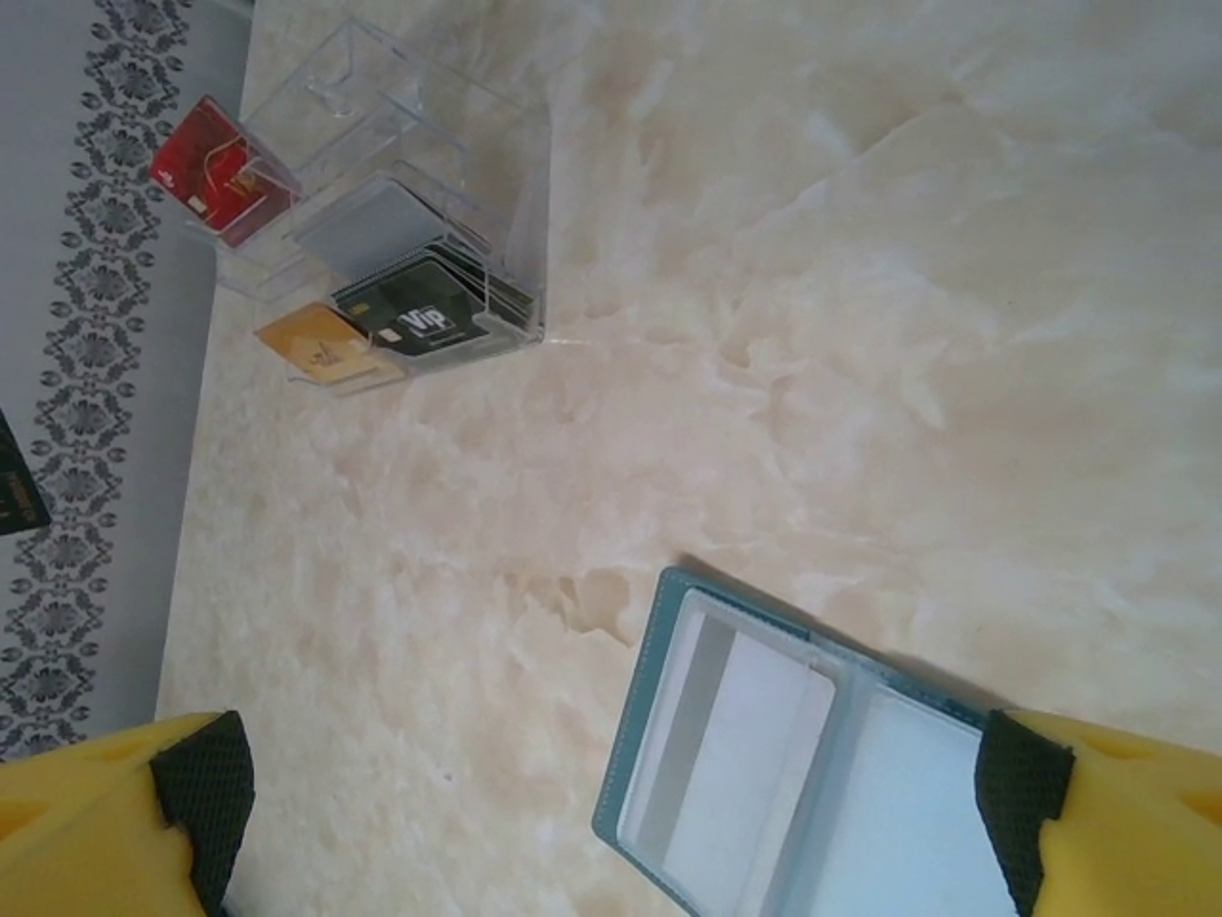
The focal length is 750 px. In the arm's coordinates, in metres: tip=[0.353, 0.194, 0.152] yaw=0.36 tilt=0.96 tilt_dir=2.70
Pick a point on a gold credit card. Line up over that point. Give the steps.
Gold credit card: pixel (316, 342)
Where the gripper would land: (999, 672)
Gap right in the image ≈ -0.320 m
Gap up in the image ≈ 0.159 m
Image right, in the arm's axes = (cos(yaw), sin(yaw)) = (cos(0.36), sin(0.36)) = (0.936, 0.352)
Image up, in the arm's axes = (-sin(yaw), cos(yaw)) = (-0.352, 0.936)
Move = gap right × image right + gap up × image up = -0.320 × (0.936, 0.352) + 0.159 × (-0.352, 0.936) = (-0.355, 0.036) m
Goal = tip + move = (0.353, 0.194) + (-0.355, 0.036) = (-0.002, 0.230) m
Length of the move = √((-0.355)² + 0.036²) = 0.357 m
Lined up already (within 0.02 m)? 0.357 ≥ 0.02, so no
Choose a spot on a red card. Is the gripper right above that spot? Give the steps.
Red card: pixel (226, 172)
Where the gripper would land: (999, 672)
Gap right in the image ≈ -0.298 m
Gap up in the image ≈ 0.227 m
Image right, in the arm's axes = (cos(yaw), sin(yaw)) = (cos(0.36), sin(0.36)) = (0.936, 0.352)
Image up, in the arm's axes = (-sin(yaw), cos(yaw)) = (-0.352, 0.936)
Move = gap right × image right + gap up × image up = -0.298 × (0.936, 0.352) + 0.227 × (-0.352, 0.936) = (-0.359, 0.108) m
Goal = tip + move = (0.353, 0.194) + (-0.359, 0.108) = (-0.006, 0.302) m
Length of the move = √((-0.359)² + 0.108²) = 0.375 m
Lined up (within 0.02 m)? 0.375 ≥ 0.02, so no
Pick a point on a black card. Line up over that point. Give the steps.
Black card: pixel (422, 316)
Where the gripper would land: (999, 672)
Gap right in the image ≈ -0.222 m
Gap up in the image ≈ 0.149 m
Image right, in the arm's axes = (cos(yaw), sin(yaw)) = (cos(0.36), sin(0.36)) = (0.936, 0.352)
Image up, in the arm's axes = (-sin(yaw), cos(yaw)) = (-0.352, 0.936)
Move = gap right × image right + gap up × image up = -0.222 × (0.936, 0.352) + 0.149 × (-0.352, 0.936) = (-0.260, 0.061) m
Goal = tip + move = (0.353, 0.194) + (-0.260, 0.061) = (0.093, 0.255) m
Length of the move = √((-0.260)² + 0.061²) = 0.267 m
Lined up already (within 0.02 m)? 0.267 ≥ 0.02, so no
